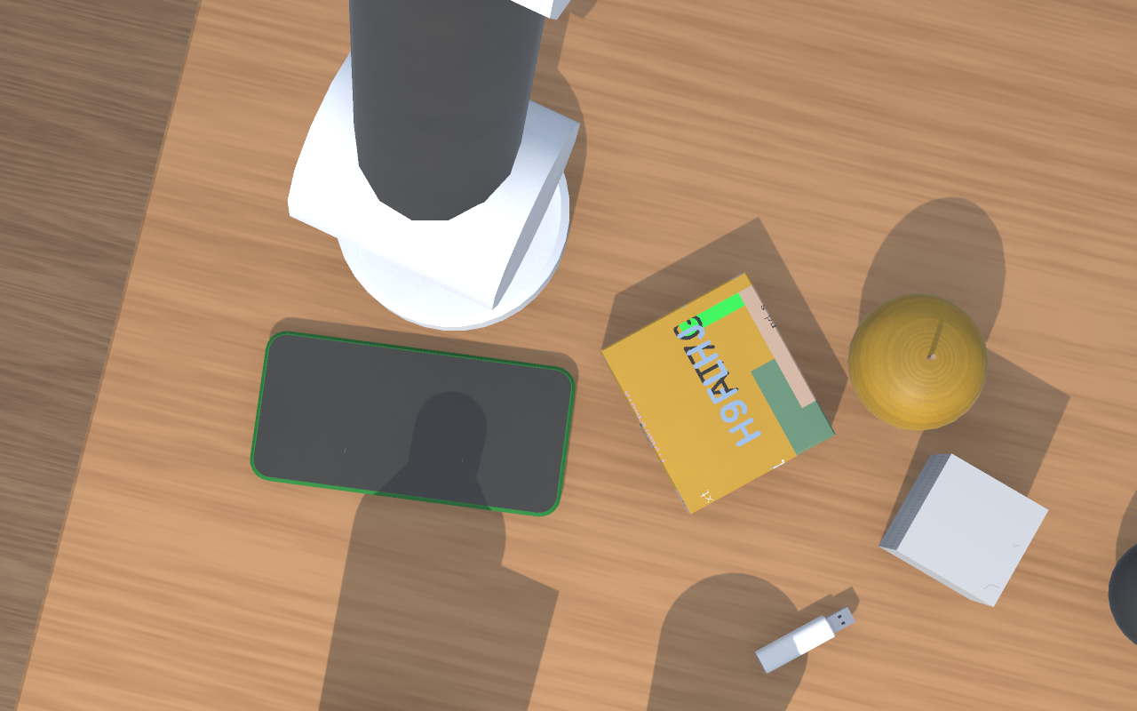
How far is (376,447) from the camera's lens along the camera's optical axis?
938 mm

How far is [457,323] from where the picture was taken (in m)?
0.92

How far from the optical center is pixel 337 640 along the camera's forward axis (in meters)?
0.94

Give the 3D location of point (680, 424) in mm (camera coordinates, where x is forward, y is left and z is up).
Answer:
(920, -53, -33)

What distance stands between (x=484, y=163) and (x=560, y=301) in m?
0.24

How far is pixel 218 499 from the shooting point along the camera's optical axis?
944mm

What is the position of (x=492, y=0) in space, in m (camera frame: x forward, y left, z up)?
(0.575, 0.023, 0.105)

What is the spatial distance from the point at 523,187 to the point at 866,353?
0.22 meters

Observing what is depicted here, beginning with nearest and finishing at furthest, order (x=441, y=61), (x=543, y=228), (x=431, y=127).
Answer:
(x=441, y=61)
(x=431, y=127)
(x=543, y=228)

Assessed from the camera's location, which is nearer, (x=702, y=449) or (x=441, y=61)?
(x=441, y=61)

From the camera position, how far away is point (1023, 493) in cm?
94.5

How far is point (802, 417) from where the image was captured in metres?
0.92

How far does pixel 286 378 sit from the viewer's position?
940 millimetres

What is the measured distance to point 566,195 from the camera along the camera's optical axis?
0.92 m

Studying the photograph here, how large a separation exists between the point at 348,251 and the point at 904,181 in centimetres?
27.4

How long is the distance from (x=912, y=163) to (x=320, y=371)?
0.31 m

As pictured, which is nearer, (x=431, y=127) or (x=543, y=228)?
(x=431, y=127)
